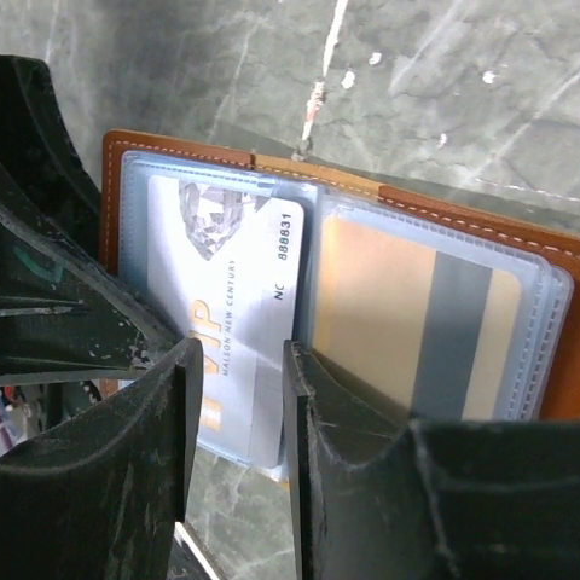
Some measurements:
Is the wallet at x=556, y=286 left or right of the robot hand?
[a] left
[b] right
b

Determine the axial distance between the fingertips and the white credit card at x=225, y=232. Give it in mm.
27 millimeters

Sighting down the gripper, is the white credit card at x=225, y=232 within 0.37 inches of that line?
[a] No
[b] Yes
a

